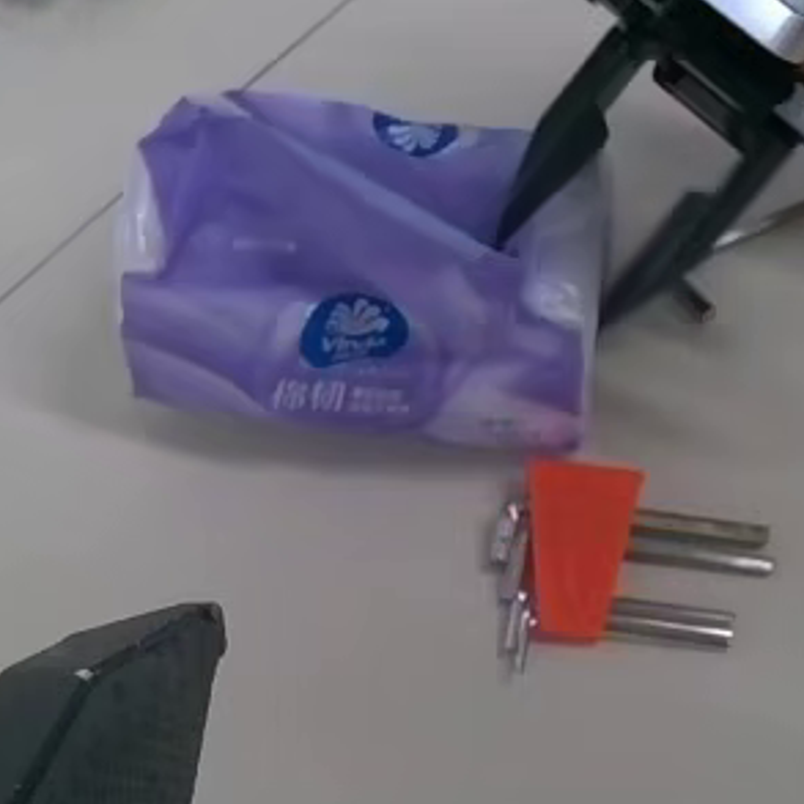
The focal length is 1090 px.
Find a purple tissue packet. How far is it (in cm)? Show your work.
Pixel: (338, 300)
Edges: (119, 236), (595, 297)
Size in the image = √((595 − 119)² + (297 − 236)²) = 480 px
True size ≈ 12.0 cm
Distance = focal length × true size / size in the image = 1090 × 12.0 / 480 = 27.2 cm
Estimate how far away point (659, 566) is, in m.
0.26
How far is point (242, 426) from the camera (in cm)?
28.8
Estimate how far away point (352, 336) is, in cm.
26.7
